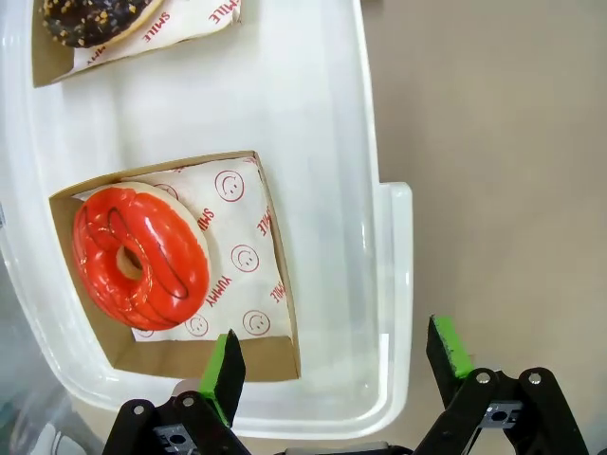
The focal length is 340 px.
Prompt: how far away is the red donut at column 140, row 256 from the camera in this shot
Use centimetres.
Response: approx. 16.9 centimetres

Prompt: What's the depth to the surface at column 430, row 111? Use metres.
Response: approx. 0.169 metres

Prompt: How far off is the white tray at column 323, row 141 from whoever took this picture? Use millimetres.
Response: approx. 175 millimetres

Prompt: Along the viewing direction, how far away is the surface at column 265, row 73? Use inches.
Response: approx. 6.6 inches

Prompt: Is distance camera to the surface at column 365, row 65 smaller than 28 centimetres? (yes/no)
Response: yes

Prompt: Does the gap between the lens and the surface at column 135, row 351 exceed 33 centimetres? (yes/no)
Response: no

